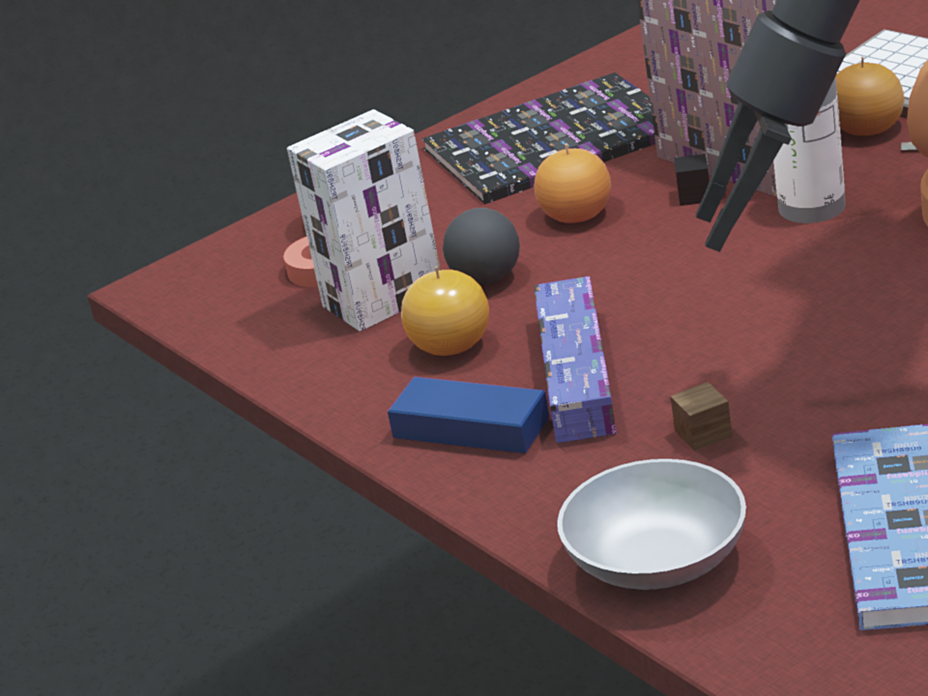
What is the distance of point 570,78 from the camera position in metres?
2.202

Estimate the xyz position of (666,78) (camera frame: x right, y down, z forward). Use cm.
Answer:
(18.2, -24.3, 196.3)

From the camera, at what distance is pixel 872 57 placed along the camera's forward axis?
6.874 ft

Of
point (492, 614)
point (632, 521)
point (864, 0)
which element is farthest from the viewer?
point (492, 614)

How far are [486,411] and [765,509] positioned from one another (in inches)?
9.33

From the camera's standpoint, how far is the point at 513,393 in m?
1.673

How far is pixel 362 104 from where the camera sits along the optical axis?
12.626 feet

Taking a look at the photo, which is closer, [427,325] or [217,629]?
[427,325]

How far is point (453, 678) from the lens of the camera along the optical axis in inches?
98.03

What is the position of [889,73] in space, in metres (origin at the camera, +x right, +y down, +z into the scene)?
(0.385, -0.248, 1.968)

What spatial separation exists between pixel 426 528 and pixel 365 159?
33.6cm

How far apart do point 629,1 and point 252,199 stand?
0.888 metres

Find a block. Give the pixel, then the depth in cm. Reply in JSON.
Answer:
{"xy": [691, 178], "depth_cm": 192.5}

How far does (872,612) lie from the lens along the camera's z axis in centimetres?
141.2

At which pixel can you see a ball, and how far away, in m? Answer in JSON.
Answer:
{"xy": [481, 245], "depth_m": 1.834}

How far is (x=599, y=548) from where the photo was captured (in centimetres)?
152.5

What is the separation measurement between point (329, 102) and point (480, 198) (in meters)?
1.908

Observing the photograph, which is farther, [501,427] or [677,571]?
[501,427]

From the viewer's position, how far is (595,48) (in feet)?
7.395
